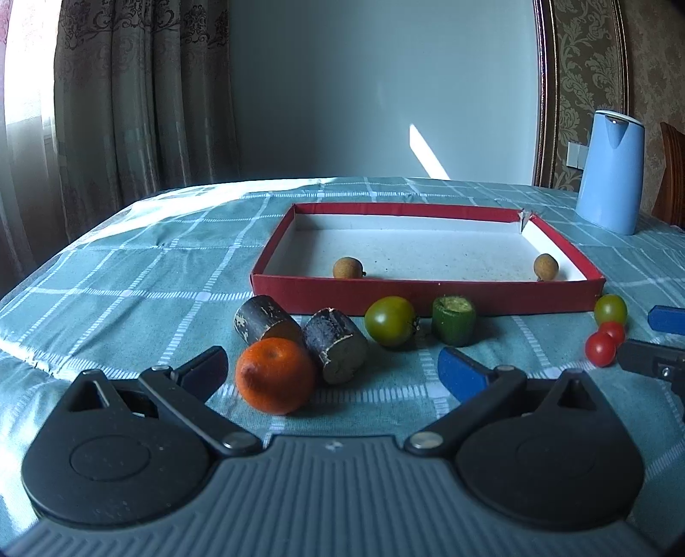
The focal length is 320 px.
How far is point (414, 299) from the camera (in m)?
0.225
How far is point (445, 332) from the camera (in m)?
0.206
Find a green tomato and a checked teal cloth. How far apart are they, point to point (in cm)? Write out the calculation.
Green tomato: pixel (391, 318), depth: about 20.0 cm
Checked teal cloth: pixel (153, 287), depth: about 28.3 cm
Gap in the image plane: about 21.7 cm
Depth gap = 28.3 - 20.0 = 8.3 cm
Straight-line distance = sqrt(gap in the image plane^2 + depth gap^2) = sqrt(21.7^2 + 8.3^2) = 23.2 cm
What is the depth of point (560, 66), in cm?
71.6
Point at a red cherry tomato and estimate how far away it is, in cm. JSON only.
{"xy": [600, 347], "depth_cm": 16.5}
